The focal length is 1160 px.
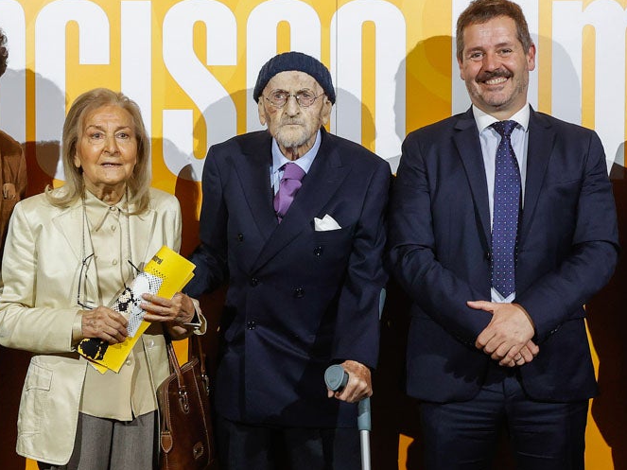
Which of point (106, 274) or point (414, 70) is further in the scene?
point (414, 70)

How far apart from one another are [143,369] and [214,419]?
325mm

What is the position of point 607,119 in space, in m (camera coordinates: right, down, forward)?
(1.07, -0.42, 4.40)

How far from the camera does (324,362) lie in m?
3.70

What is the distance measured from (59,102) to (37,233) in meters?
0.77

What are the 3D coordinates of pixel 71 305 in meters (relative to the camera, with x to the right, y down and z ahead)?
(-0.76, 0.22, 3.61)

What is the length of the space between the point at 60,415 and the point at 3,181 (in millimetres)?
836

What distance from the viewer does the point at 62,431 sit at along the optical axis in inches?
138

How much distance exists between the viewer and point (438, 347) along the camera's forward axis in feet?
12.3

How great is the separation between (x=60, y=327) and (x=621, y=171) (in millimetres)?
2168

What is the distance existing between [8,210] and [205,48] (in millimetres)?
982

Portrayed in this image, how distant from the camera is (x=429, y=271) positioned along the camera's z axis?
12.0ft

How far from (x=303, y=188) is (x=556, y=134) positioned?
0.85 meters

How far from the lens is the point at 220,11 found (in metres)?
4.27

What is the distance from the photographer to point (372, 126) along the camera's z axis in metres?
4.33

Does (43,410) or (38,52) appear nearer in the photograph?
(43,410)

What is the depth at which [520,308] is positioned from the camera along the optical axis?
3631 mm

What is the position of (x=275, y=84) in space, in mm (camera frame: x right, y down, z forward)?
(-123, -480, 3760)

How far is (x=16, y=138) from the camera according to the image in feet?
13.8

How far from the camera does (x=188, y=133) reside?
4.27 metres
